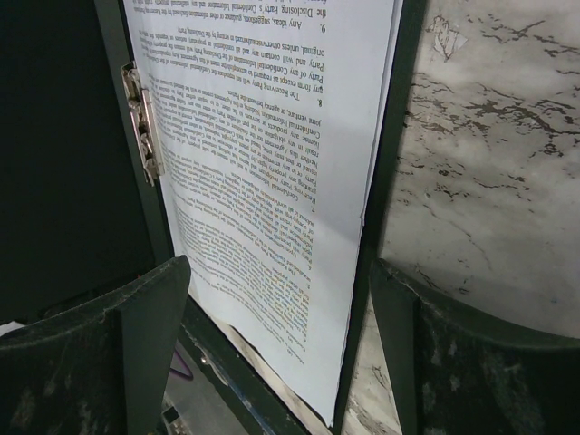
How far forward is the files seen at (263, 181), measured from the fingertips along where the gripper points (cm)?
5.5
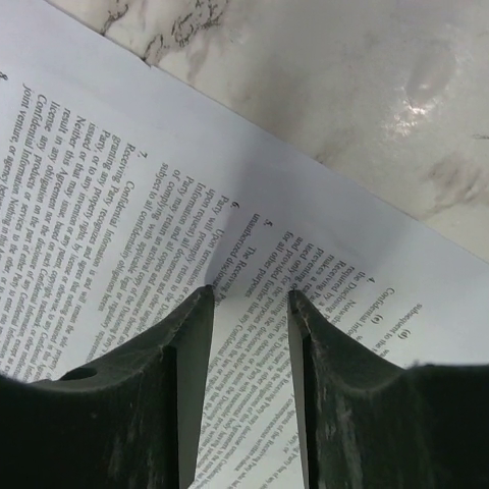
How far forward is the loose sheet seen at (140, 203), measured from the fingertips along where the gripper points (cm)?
2.0
